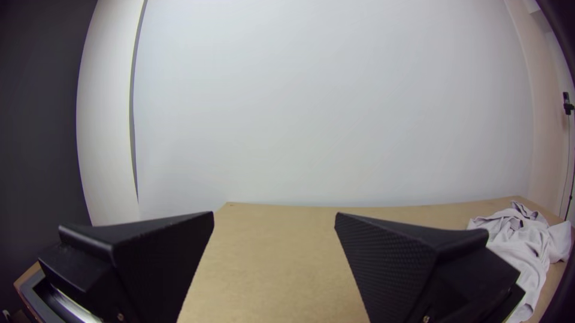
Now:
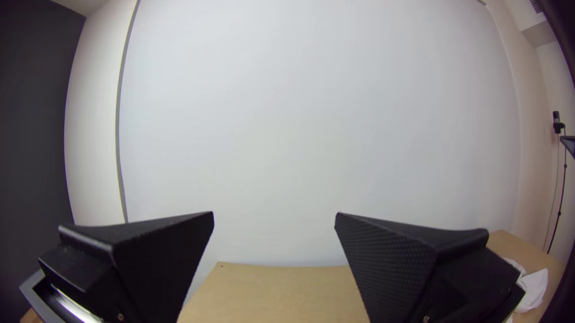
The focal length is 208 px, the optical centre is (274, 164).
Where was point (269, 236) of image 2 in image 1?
[281, 171]
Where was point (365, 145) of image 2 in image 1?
[378, 81]
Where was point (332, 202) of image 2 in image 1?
[348, 135]
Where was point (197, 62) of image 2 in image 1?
[216, 9]
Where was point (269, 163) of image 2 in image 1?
[283, 93]
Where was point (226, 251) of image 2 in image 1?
[235, 190]
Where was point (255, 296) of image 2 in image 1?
[264, 230]
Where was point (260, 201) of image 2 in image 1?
[273, 132]
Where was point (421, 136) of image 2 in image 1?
[433, 80]
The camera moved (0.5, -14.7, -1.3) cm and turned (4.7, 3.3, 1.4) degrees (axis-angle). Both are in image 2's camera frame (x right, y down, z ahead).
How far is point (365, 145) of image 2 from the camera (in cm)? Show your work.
In image 1: (378, 81)
Lens distortion: too large to triangulate
Depth ≈ 54.2 cm
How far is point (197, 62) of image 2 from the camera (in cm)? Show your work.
In image 1: (216, 9)
Lens distortion: too large to triangulate
Depth ≈ 57.4 cm
